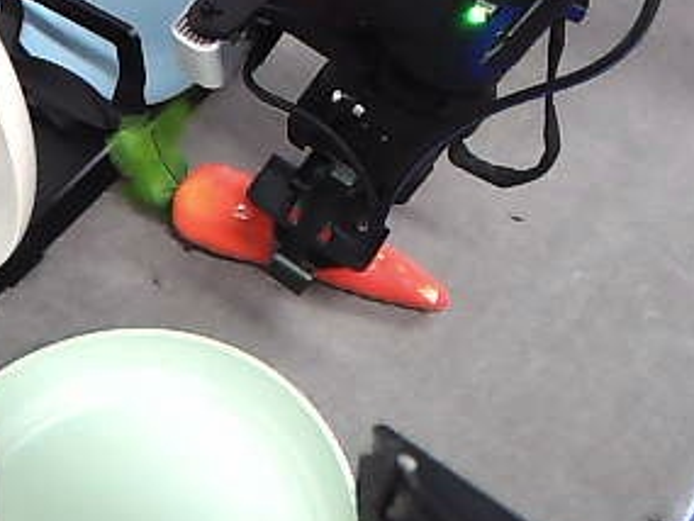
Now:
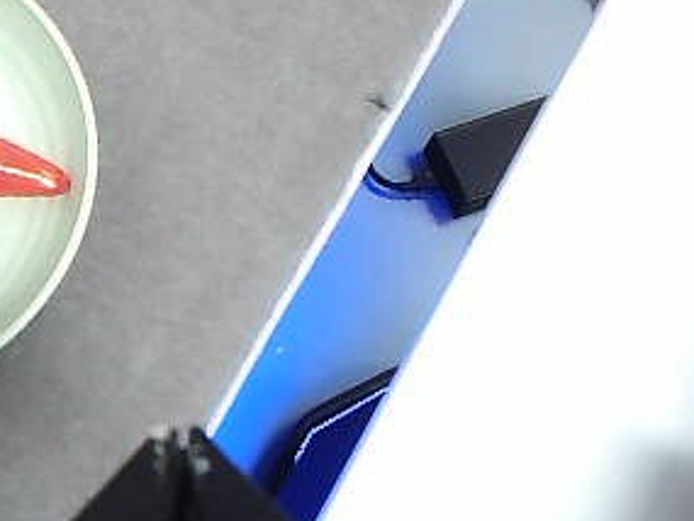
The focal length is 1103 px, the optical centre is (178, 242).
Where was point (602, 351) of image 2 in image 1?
out of view
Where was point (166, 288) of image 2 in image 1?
out of view
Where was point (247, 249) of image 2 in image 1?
out of view
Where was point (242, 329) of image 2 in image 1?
out of view
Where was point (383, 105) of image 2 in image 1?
out of view
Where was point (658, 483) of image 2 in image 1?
out of view
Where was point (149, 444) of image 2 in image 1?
on the gripper
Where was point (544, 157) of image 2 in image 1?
out of view
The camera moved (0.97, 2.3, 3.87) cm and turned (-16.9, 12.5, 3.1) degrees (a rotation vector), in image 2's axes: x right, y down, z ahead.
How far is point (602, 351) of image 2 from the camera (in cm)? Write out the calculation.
Match in image 1: out of view, so can't triangulate
Depth by eye ~ 42.5 cm
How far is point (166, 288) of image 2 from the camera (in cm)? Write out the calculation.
Match in image 1: out of view, so can't triangulate
Depth by eye ~ 43.0 cm
